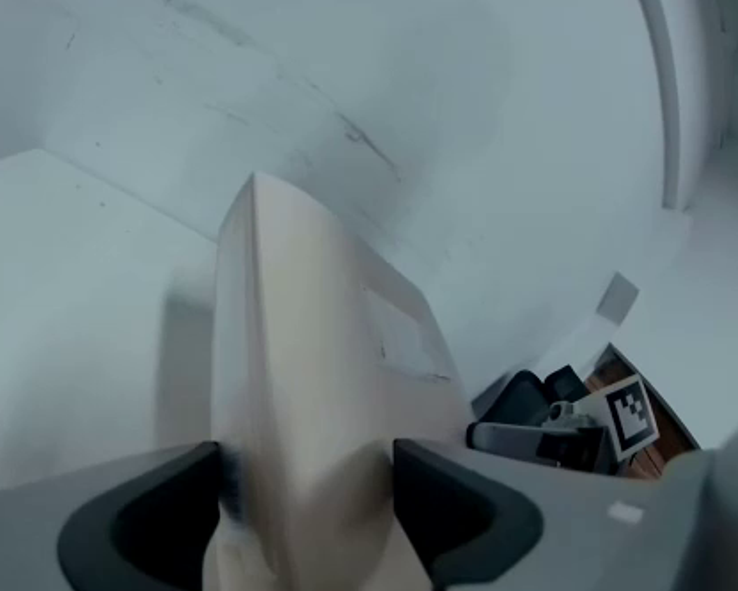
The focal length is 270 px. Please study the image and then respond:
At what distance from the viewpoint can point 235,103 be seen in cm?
31.4

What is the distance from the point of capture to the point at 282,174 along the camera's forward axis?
40.0cm

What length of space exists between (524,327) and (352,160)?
0.920m

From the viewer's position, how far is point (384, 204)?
501mm

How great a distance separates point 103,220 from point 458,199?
62.1 cm

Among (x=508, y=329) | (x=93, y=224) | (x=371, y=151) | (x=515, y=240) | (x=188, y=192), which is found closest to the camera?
(x=93, y=224)

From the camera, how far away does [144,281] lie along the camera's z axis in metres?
0.231

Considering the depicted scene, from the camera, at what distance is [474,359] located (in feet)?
3.225

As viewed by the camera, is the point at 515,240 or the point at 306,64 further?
the point at 515,240

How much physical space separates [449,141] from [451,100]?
0.074 metres

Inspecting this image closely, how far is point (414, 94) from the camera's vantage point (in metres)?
0.408

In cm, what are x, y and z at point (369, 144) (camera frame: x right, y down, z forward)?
(0.9, -25.5, 42.9)

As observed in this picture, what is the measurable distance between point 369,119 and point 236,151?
8.61 inches

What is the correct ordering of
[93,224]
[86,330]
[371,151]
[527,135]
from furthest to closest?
[527,135], [371,151], [93,224], [86,330]

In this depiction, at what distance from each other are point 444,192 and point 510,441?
1.559 feet

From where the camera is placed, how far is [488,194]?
0.582 m

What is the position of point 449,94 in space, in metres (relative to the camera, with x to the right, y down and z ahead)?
(0.157, -0.356, 0.428)

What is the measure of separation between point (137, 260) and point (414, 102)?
0.485 meters

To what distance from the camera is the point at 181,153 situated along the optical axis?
316 mm

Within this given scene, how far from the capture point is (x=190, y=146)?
0.317 meters

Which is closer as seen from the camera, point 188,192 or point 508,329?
point 188,192

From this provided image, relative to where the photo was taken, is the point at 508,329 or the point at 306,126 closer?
the point at 306,126

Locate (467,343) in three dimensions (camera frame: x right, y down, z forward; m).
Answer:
(0.333, 0.156, 0.893)
